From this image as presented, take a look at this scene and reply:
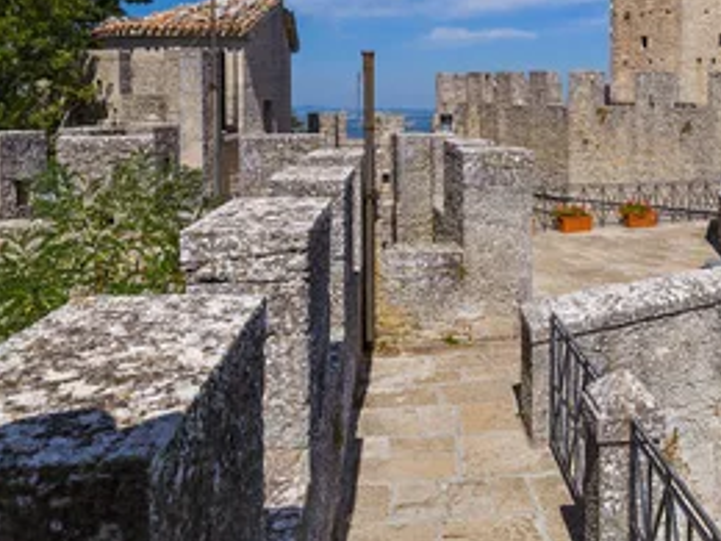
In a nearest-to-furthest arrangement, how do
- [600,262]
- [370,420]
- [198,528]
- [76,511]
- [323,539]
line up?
[76,511] < [198,528] < [323,539] < [370,420] < [600,262]

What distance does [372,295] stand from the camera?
23.9ft

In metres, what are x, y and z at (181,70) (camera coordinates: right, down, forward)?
(-2.82, -3.27, 13.34)

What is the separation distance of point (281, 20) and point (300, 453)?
58.4 feet

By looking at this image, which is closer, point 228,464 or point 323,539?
point 228,464

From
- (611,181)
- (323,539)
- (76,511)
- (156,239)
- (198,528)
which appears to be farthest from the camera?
(611,181)

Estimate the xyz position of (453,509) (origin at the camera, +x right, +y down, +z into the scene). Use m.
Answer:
(0.60, 1.44, 5.14)

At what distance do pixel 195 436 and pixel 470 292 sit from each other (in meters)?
6.40

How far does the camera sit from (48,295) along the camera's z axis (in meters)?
4.84

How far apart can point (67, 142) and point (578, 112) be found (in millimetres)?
13432

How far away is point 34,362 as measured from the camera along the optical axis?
62.7 inches

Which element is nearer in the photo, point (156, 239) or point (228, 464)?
point (228, 464)

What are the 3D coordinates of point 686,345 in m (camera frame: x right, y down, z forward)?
(2.64, 0.61, 6.28)

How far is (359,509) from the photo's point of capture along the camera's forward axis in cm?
523

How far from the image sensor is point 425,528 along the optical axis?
4.98 meters

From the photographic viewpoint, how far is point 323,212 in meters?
3.65

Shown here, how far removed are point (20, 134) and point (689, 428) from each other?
315 inches

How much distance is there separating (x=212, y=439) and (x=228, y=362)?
17 cm

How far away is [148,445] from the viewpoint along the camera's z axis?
3.84ft

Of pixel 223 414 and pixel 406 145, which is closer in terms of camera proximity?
pixel 223 414

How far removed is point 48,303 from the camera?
481 centimetres

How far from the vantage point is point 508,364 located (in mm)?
7167

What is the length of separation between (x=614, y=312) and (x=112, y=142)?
190 inches
